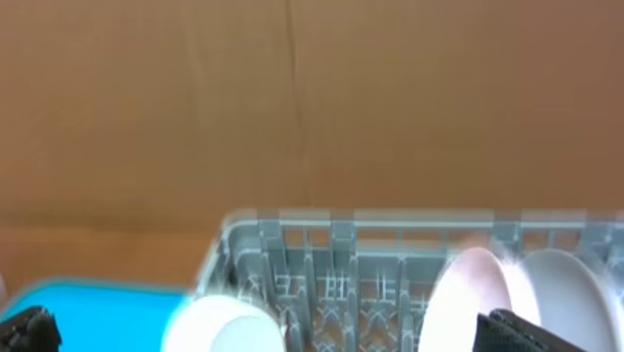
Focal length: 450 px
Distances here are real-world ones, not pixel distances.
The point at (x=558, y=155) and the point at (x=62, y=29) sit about 702 millimetres from each other.
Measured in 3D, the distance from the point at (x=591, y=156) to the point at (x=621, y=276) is 146 millimetres.
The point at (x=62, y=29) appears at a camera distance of 618 millimetres.
